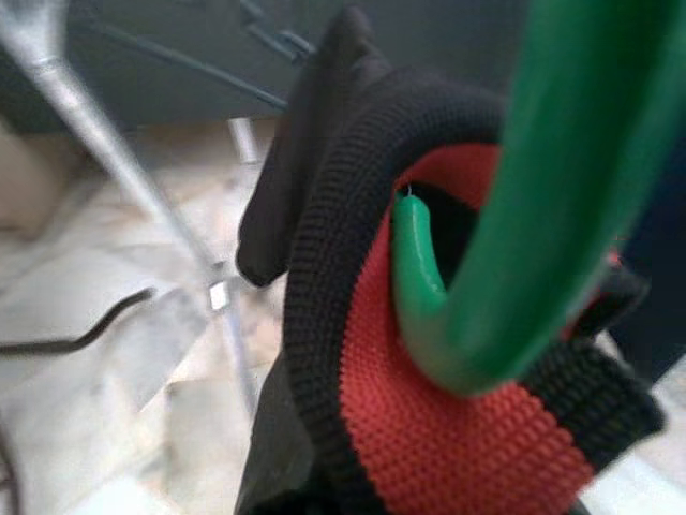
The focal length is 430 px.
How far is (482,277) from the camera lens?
0.205ft

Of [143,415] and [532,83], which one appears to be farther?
[143,415]

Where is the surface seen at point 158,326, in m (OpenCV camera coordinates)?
(-0.394, 0.132, 0.914)

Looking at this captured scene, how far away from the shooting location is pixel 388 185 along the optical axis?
0.07 metres

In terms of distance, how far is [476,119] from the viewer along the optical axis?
7.0 centimetres

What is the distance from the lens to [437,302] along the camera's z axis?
0.225ft

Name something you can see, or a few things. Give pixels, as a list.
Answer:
- green hanger [515, 205]

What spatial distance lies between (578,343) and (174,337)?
0.93 m

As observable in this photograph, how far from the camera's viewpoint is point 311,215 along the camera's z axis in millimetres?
65

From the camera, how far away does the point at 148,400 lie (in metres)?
0.82

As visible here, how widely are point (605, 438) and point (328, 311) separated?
4.3 centimetres

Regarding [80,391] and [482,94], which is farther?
[80,391]

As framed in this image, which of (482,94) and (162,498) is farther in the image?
(162,498)

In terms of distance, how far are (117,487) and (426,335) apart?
85.0 centimetres

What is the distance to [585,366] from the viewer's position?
62 millimetres

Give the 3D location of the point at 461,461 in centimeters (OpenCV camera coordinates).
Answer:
(1.7, 2.9, 6.2)

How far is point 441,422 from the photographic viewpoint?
0.07 metres

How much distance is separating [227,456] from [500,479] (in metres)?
0.78
